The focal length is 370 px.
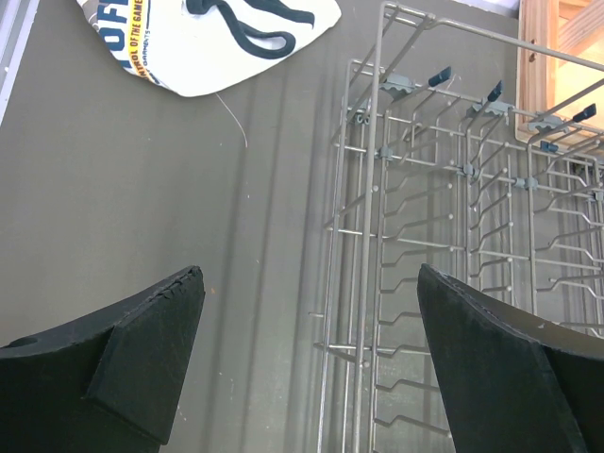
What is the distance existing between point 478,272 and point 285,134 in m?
0.268

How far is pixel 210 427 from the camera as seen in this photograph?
335 millimetres

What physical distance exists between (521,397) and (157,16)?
0.418m

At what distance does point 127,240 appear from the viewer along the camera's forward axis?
353 mm

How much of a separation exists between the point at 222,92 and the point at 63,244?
222mm

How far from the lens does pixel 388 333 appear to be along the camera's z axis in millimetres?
386

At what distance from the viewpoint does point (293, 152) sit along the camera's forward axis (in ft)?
1.342

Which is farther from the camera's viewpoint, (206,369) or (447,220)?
(447,220)

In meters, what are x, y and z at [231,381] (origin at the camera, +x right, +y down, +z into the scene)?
(-0.071, 0.146, 0.347)

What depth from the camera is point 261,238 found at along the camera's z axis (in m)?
0.382

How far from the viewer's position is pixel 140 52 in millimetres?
347

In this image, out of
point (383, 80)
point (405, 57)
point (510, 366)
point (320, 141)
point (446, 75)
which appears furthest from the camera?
point (405, 57)

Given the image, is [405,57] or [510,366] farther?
[405,57]

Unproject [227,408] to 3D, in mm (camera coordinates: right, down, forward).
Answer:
(-74, 169, 342)

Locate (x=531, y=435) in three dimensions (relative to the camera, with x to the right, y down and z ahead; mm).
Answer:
(45, 42, 73)

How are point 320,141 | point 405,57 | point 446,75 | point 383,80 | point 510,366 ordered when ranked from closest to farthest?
point 510,366 → point 446,75 → point 383,80 → point 320,141 → point 405,57

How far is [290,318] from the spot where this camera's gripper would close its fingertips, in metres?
0.235

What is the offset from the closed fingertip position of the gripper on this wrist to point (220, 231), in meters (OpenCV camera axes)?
(-0.089, -0.014, 0.225)

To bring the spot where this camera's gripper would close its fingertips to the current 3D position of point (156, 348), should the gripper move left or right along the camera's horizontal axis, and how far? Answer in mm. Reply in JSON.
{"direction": "left", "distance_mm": 44}

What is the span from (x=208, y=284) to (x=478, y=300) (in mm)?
299

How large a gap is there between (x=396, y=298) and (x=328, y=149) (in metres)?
0.181

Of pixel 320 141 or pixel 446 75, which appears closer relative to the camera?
pixel 446 75

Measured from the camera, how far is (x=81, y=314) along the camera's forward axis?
33.2 cm

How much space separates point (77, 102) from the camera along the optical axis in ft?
1.210

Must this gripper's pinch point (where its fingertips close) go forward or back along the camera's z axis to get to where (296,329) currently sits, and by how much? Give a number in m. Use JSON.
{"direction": "forward", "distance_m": 0.221}

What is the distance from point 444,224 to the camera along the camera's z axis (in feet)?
1.396

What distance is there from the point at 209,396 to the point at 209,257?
5.14 inches
